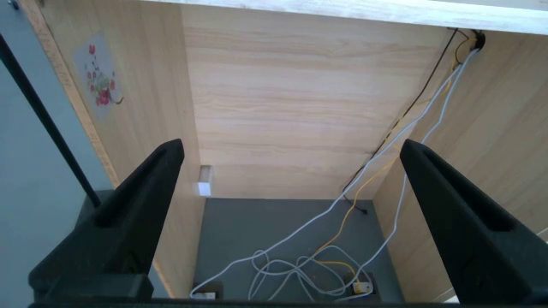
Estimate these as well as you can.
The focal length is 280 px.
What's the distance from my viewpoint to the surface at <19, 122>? 141.2 cm
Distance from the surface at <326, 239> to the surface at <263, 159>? 39.4 cm
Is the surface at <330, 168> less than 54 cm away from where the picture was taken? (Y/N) N
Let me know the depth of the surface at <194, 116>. 85.5 cm
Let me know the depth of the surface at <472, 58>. 73.8 cm
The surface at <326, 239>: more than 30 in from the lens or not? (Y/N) Y
